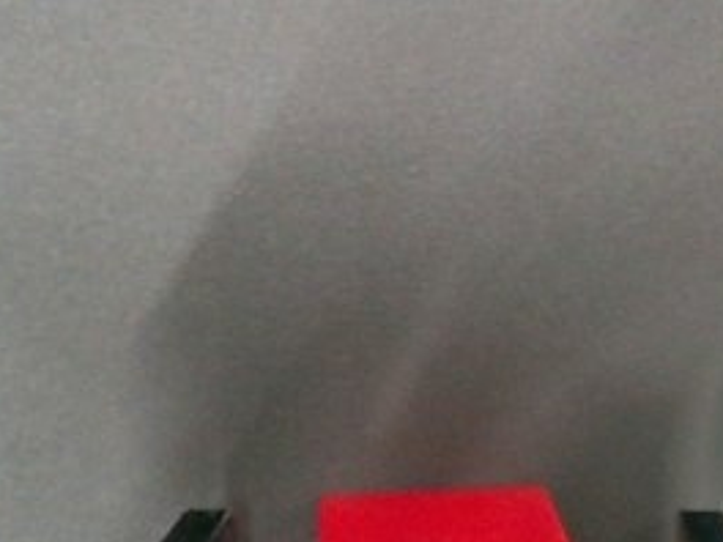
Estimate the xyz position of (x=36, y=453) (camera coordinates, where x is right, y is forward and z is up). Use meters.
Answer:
(-0.045, 0.157, -0.025)

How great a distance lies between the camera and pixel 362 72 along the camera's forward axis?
0.482ft

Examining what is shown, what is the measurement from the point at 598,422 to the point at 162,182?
7.3 cm

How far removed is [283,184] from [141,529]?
54 mm

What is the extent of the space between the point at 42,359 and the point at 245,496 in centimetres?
3.5

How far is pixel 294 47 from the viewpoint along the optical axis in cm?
14.5

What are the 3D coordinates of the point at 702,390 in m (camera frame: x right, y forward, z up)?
(0.053, 0.161, -0.019)

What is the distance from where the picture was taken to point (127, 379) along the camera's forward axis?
15.5 centimetres

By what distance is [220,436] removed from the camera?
0.519ft

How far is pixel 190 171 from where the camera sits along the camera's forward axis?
0.488 ft

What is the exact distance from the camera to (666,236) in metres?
0.15

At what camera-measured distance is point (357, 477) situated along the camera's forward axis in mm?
161

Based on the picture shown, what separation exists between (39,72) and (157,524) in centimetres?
6.6

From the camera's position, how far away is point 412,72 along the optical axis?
5.79 inches

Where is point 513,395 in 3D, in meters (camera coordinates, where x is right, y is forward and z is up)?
(0.023, 0.159, -0.019)

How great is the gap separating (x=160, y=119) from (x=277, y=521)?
6.1 centimetres

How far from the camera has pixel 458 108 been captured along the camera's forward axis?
14.9 centimetres
